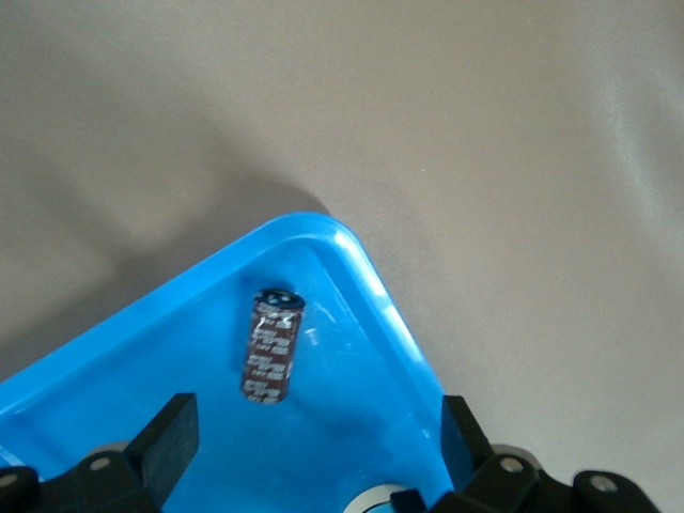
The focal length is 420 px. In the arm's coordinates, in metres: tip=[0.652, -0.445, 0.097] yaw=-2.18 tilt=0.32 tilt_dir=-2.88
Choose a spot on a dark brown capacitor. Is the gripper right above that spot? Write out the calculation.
Dark brown capacitor: pixel (270, 347)
Where the gripper would land: (295, 338)
Error right in the picture ≈ -0.014 m
Error up in the picture ≈ -0.003 m
Picture right, in the arm's axes = (cos(yaw), sin(yaw)) = (cos(-2.18), sin(-2.18)) = (-0.572, -0.820)
Picture up, in the arm's axes = (-sin(yaw), cos(yaw)) = (0.820, -0.572)
Move = error right · picture right + error up · picture up = -0.014 · (-0.572, -0.820) + (-0.003) · (0.820, -0.572) = (0.006, 0.013) m
New position = tip + move = (0.652, -0.445) + (0.006, 0.013) = (0.658, -0.432) m
Length of the move = √(0.006² + 0.013²) = 0.014 m
Lined up (within 0.02 m)? 0.014 < 0.02, so yes
